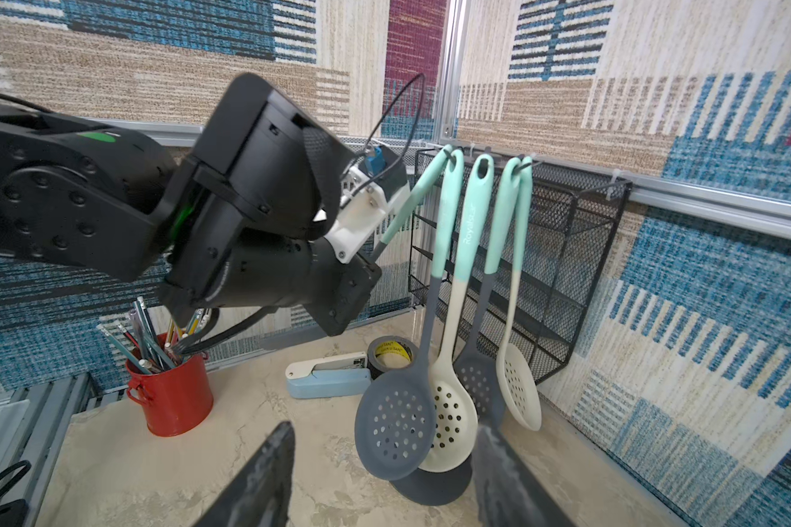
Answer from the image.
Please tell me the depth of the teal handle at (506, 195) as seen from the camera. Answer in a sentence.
Relative to the camera, the teal handle at (506, 195) sits at a depth of 27.2cm.
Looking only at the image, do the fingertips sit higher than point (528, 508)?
Yes.
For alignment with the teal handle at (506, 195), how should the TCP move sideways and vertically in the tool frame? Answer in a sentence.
To line the gripper up with the teal handle at (506, 195), it should move 10.6cm right and 2.1cm up.
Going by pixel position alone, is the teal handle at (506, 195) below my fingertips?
No.
